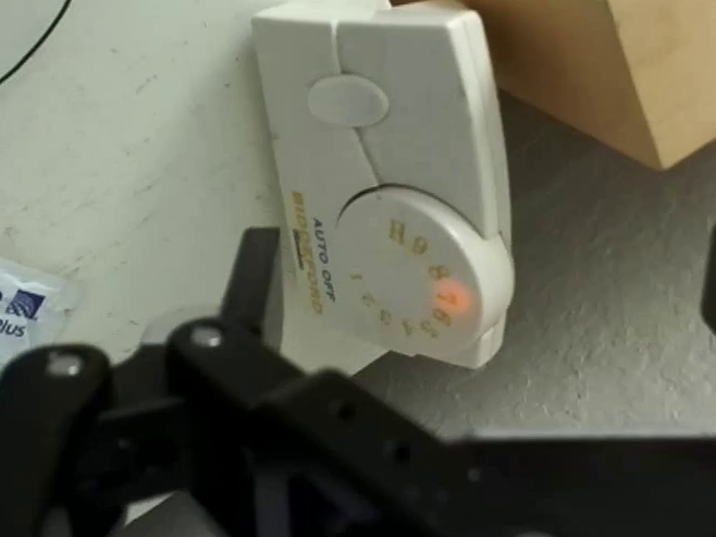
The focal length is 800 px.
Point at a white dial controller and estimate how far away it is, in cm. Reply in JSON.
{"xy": [381, 98], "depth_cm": 20.9}
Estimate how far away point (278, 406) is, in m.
0.09
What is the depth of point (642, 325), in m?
0.32
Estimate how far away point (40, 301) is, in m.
0.25
